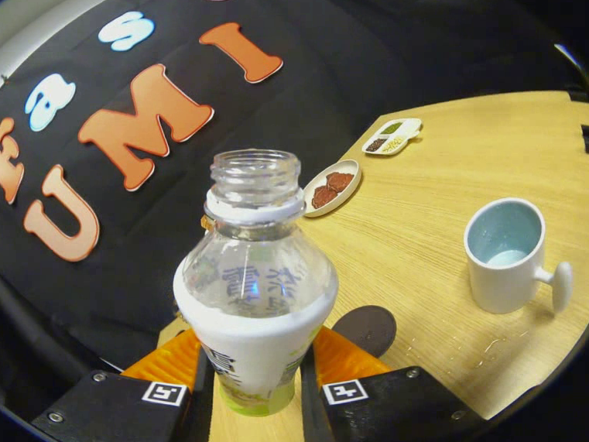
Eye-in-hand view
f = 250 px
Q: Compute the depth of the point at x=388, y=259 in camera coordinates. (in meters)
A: about 0.382 meters
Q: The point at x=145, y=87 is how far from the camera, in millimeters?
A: about 586 millimeters
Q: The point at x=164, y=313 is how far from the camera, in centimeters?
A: about 75.0 centimeters
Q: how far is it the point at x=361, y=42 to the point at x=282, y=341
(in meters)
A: about 1.249 meters
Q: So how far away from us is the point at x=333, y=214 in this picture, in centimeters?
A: about 60.3 centimeters
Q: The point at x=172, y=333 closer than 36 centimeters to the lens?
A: no
